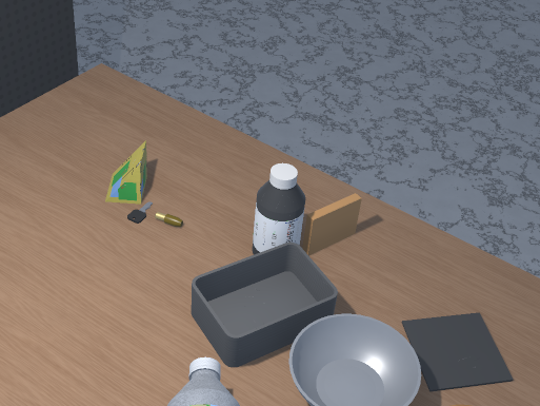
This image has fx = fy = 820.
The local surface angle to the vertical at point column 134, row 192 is 0 degrees.
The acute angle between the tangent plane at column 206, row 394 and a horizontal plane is 4 degrees.
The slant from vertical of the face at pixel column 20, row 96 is 0 degrees.
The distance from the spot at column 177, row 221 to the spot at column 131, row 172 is 0.08 m.
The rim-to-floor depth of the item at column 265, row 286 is 0.04 m.
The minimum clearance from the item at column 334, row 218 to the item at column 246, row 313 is 0.03 m.
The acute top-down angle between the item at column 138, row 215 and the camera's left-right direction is 61 degrees.
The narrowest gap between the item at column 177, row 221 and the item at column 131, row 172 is 0.03 m.
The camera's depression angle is 41 degrees.
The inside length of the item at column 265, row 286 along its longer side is 0.13 m.
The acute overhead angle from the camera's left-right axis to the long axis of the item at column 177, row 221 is 23 degrees.
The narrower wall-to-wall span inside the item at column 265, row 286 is 0.09 m.
